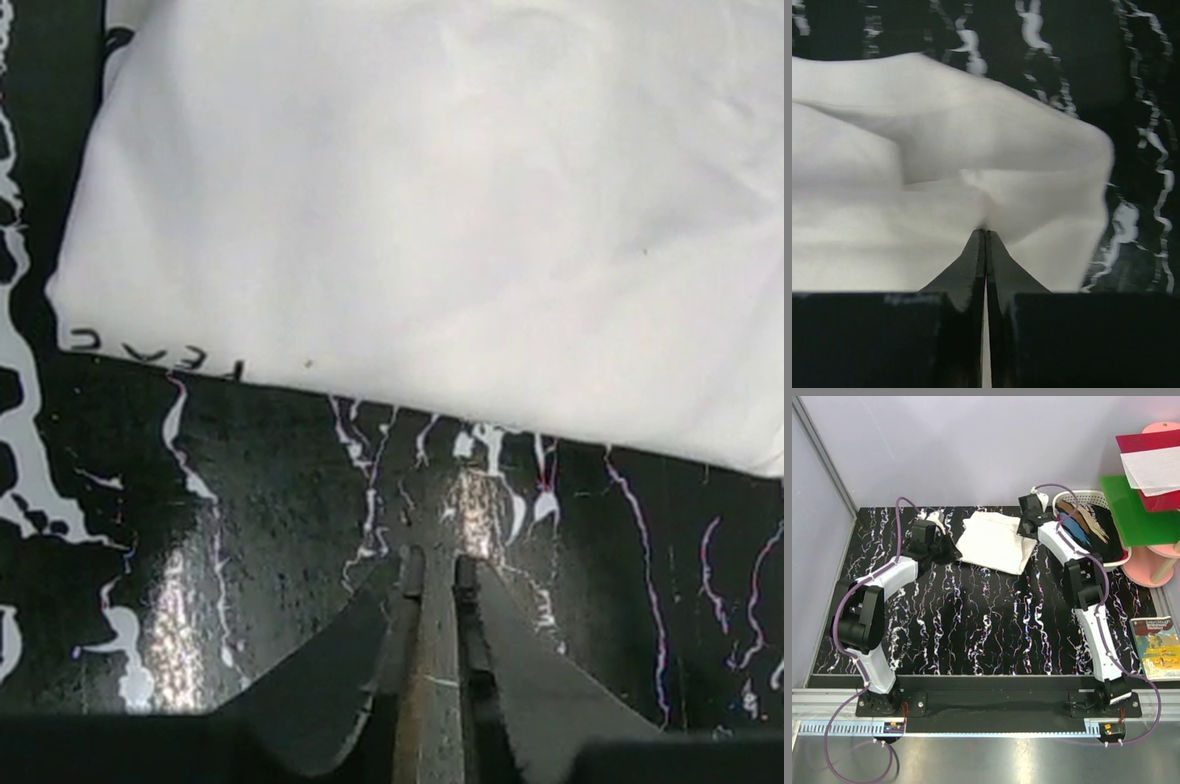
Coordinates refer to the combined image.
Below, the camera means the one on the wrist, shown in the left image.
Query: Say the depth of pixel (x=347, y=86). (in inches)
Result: It's 7.8 inches away.
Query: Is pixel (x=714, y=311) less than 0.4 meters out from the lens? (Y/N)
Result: Y
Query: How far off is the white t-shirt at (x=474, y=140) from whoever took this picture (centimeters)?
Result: It's 21.4 centimeters away.
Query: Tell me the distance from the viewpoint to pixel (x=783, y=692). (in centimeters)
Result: It's roughly 32.1 centimeters from the lens.
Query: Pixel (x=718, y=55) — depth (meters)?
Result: Around 0.245 meters.
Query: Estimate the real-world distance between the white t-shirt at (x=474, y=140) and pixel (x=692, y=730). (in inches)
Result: Looks like 8.3 inches.
